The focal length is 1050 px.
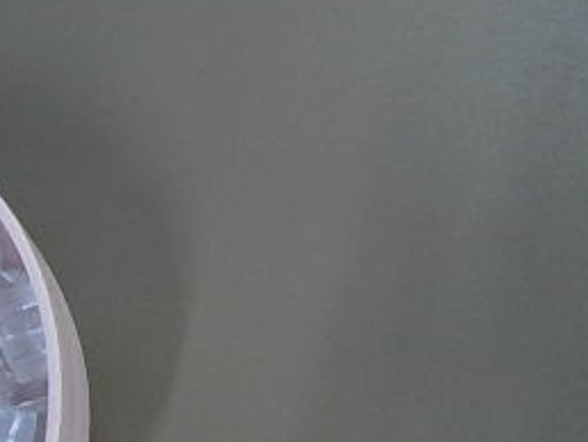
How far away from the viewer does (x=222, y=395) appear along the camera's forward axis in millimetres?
376

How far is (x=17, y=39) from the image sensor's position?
0.437 metres

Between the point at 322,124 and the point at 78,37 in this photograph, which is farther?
the point at 78,37

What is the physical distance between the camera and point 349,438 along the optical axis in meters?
0.362

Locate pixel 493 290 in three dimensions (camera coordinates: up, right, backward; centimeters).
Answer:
(-2.4, 7.0, -36.7)

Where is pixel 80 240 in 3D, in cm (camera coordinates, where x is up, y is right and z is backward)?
(-0.8, -8.0, -40.5)

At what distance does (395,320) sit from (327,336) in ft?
0.082

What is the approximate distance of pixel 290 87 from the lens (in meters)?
0.406

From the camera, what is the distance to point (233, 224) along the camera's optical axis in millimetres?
394

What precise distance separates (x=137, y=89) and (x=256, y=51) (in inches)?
1.92

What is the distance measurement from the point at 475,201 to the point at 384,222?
34 millimetres

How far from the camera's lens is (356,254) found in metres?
0.381

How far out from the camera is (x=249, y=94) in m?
0.408

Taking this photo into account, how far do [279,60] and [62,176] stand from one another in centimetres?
9.5

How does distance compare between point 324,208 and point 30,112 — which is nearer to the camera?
point 324,208

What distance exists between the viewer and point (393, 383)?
14.35 inches

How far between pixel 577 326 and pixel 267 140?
0.134 metres

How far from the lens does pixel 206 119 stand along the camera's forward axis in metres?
0.409

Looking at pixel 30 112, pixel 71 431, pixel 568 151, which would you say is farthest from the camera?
pixel 30 112

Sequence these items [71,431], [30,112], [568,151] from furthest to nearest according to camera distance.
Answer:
[30,112] > [568,151] > [71,431]

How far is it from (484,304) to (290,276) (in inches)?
2.79

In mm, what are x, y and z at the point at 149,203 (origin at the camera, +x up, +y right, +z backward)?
(6, -54, -403)
